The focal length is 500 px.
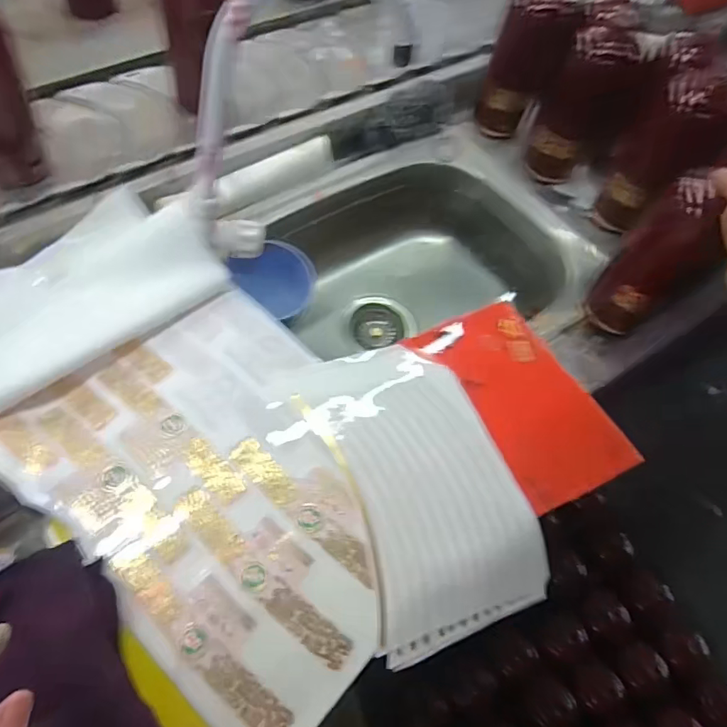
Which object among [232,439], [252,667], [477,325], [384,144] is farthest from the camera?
[384,144]

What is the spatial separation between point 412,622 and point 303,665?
94 mm

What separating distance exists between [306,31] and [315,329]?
469mm

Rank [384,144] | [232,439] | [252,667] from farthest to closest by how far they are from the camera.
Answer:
1. [384,144]
2. [232,439]
3. [252,667]

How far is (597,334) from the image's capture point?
62.7cm

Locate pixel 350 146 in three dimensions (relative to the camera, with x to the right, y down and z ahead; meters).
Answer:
(-0.024, -0.286, 0.708)

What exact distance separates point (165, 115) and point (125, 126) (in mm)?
55

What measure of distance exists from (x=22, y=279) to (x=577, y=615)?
3.172 feet

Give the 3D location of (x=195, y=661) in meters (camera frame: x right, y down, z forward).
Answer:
(-0.129, 0.230, 0.353)

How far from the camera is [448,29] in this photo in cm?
94.4

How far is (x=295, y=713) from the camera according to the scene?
35.1 cm

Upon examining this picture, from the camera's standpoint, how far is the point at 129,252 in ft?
1.814

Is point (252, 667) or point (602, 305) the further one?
point (602, 305)

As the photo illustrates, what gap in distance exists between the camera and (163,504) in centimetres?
41.5

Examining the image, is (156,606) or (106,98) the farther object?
(106,98)

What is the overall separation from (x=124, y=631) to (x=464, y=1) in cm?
108.7

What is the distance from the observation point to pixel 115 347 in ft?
1.592

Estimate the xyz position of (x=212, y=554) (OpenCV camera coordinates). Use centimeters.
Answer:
(-12.9, 16.3, 40.0)

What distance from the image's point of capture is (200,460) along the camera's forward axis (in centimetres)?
43.8

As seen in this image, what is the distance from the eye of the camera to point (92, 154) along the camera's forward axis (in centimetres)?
61.0

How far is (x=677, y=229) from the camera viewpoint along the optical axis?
0.520 m

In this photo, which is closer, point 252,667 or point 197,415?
point 252,667

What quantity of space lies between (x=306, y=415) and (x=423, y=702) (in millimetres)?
541
